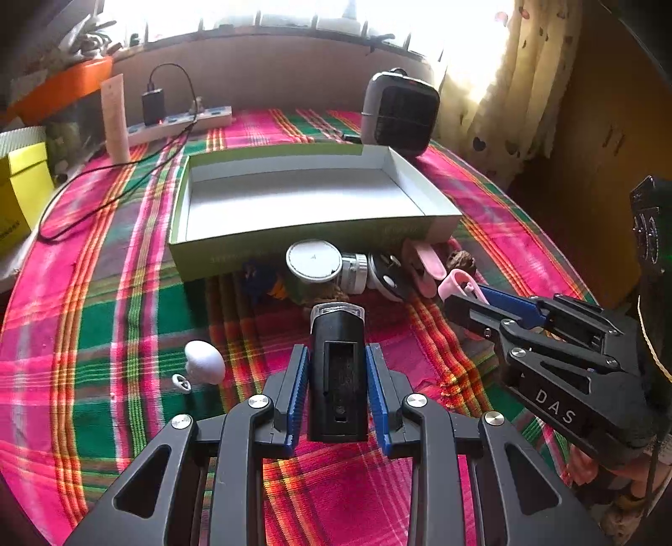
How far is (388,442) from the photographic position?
6.6cm

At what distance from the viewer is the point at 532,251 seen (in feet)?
0.920

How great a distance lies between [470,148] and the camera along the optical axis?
0.687 meters

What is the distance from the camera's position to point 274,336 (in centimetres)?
15.2

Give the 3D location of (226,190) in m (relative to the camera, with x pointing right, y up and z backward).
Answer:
(-0.112, 0.098, -0.235)

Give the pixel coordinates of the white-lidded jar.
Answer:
(313, 263)

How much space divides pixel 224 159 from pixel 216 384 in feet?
0.737

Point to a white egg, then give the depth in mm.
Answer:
(204,361), 112 mm

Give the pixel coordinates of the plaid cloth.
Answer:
(104, 318)

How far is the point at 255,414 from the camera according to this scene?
71 mm

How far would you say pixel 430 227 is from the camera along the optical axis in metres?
0.210

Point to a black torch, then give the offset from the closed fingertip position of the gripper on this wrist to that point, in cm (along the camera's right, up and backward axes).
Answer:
(338, 374), offset (0.1, -0.3, 2.3)

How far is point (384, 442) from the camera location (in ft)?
0.221

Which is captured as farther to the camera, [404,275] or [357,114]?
[357,114]

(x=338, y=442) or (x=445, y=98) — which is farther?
(x=445, y=98)

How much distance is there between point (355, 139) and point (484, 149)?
58.5cm

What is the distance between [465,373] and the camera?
153 millimetres

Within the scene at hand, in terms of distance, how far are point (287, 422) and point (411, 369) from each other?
10.2 centimetres

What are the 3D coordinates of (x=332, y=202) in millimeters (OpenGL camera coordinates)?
(-3, 82, -247)

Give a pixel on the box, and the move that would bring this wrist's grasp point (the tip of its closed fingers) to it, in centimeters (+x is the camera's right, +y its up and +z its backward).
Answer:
(302, 235), offset (-2.2, 6.8, -4.0)

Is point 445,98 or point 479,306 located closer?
point 479,306

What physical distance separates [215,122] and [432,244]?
1.357 ft
